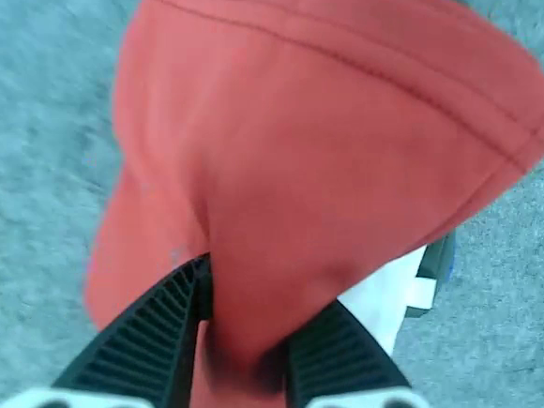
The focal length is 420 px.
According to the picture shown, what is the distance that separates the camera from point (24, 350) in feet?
0.872

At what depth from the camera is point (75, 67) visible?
245mm

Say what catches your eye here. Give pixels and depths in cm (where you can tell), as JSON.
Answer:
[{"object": "white shirt", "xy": [389, 300], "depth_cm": 19.6}, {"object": "red shirt", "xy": [318, 142]}]

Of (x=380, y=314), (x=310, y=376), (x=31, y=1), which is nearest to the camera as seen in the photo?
(x=310, y=376)

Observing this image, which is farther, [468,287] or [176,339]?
[468,287]

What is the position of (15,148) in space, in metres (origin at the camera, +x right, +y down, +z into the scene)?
(-0.151, -0.033, 0.249)

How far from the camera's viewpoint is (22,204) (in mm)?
253

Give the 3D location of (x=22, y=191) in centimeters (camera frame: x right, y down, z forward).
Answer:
(-14.9, -0.7, 25.3)

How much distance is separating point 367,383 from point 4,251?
25.0cm

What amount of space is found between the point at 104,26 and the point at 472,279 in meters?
0.275

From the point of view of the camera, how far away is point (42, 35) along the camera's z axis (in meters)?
0.242

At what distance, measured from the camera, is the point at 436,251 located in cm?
20.0

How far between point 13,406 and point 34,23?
0.783ft

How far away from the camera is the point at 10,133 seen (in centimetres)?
24.8

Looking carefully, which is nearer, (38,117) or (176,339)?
(176,339)

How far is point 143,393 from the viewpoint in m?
0.081

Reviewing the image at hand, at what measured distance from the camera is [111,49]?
0.245 metres

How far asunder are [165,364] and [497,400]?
28.4 centimetres
